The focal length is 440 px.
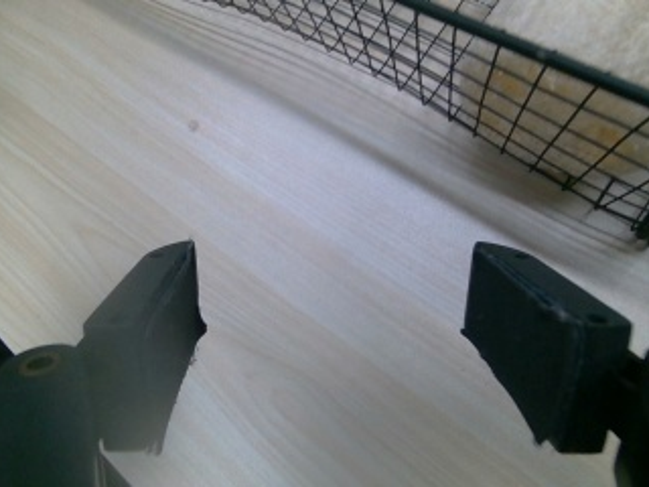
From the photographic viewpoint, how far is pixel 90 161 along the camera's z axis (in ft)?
0.76

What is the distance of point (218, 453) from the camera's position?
184mm

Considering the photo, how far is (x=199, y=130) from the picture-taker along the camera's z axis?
21.7 cm

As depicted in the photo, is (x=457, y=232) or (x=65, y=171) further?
(x=65, y=171)

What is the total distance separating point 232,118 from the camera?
0.21m

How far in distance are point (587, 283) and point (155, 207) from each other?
0.19 m

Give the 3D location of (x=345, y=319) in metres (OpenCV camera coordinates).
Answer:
(0.008, 0.031, 0.183)

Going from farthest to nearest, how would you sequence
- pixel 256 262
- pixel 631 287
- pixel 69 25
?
pixel 69 25 > pixel 256 262 > pixel 631 287

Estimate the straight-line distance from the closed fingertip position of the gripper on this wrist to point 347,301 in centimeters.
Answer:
7.5

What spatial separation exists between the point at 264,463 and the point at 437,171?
140 mm

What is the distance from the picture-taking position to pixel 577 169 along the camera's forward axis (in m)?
0.17

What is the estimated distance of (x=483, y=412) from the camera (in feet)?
0.55

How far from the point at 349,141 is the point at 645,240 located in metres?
0.12

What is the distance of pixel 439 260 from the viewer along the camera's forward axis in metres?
0.18

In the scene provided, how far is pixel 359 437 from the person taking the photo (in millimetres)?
173

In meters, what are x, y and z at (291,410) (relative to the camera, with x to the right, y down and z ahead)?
(-0.014, 0.069, 0.181)

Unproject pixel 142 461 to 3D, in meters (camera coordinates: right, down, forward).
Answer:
(-0.081, 0.097, 0.190)

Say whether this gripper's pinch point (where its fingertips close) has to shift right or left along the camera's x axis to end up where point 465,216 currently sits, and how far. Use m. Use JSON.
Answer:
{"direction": "right", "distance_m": 0.056}

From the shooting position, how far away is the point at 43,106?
246mm

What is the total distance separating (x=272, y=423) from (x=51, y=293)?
0.445 ft

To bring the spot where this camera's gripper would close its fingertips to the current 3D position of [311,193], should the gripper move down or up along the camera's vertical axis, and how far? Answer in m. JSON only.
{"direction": "up", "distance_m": 0.029}

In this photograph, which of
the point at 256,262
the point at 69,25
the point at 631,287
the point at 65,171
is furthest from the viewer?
the point at 69,25

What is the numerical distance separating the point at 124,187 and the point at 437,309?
0.16m

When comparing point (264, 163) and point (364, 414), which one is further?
point (264, 163)

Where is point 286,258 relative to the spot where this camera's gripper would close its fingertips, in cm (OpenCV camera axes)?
(-1.8, 0.0, 8.1)

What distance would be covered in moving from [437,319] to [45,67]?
0.860 ft

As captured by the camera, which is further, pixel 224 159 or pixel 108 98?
pixel 108 98
